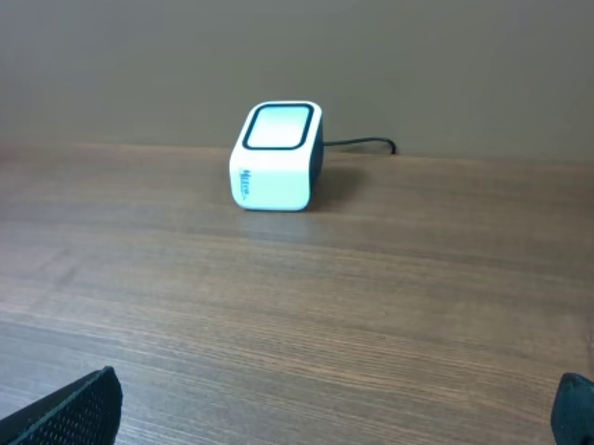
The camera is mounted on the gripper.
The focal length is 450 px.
between the spot at (192, 395) and the spot at (162, 219) which is further from camera

The spot at (162, 219)

What is the Euclidean distance between the spot at (192, 345) and the spot at (162, 219)? (Unit: meters) A rough figure will do.

Approx. 0.21 m

Estimate the camera's range to the spot at (387, 24). (Unit: meters) A rough figure will do.

Approx. 0.52 m

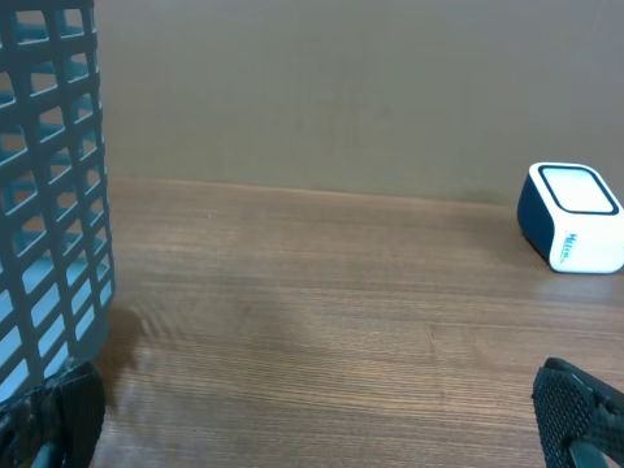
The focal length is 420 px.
between the spot at (501, 363) and the spot at (155, 42) which is further from camera

The spot at (155, 42)

What is the Euclidean distance between the spot at (268, 212) and the spot at (501, 363)? (Unit: meters) A rough figure will do.

Approx. 0.34 m

Estimate the camera's range to the spot at (324, 415). (Unit: meters) A rough figure will do.

Approx. 0.29 m

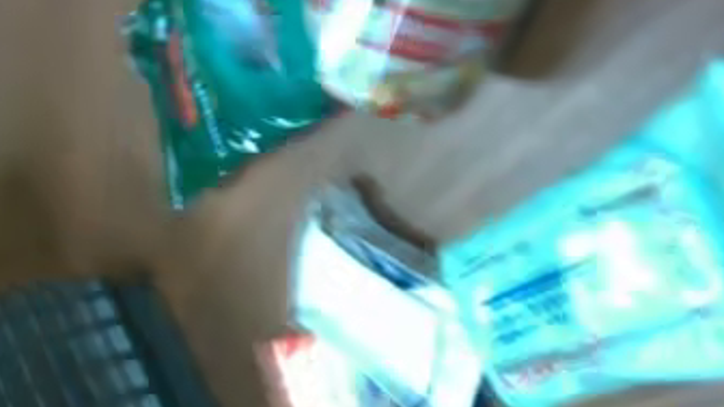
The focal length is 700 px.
between the spot at (722, 46) and the spot at (412, 358) which is further from camera

The spot at (412, 358)

What is the Euclidean distance between the spot at (70, 248) and the spot at (412, 358)? (Unit: meters) A rough figure will do.

Approx. 0.66 m

Estimate the camera's range to the spot at (70, 248). (Unit: meters) A rough figure will do.

Approx. 0.84 m

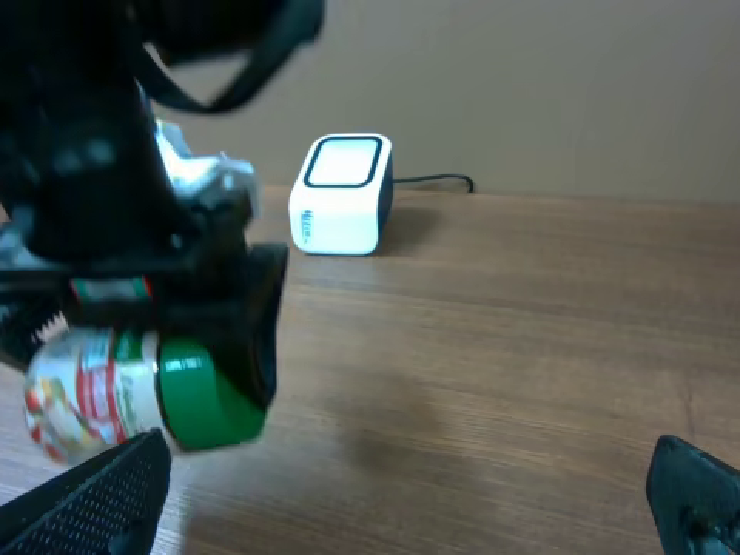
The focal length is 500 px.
between the spot at (674, 500) and the spot at (586, 343) which is further from camera

The spot at (586, 343)

What is the Euclidean distance between the spot at (154, 158) and the spot at (674, 500)? (Unit: meters) A rough figure will do.

Approx. 0.18 m

Estimate the camera's range to the spot at (728, 39). (Unit: meters) A rough figure will do.

Approx. 0.43 m

